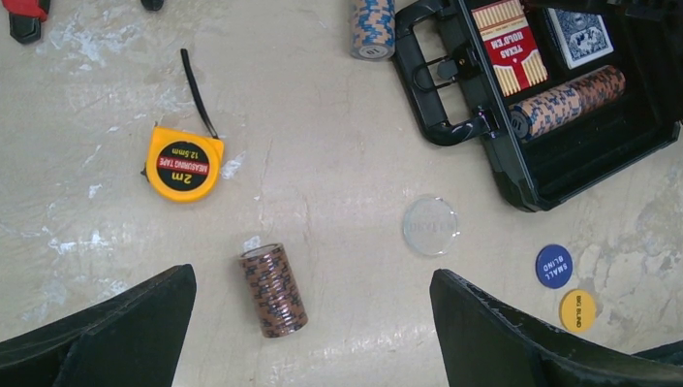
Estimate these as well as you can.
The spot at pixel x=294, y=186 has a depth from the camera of 378 mm.
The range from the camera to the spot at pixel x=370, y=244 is 397 mm.
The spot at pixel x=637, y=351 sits 491 mm from the camera.
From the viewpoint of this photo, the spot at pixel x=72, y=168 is 324 mm away.
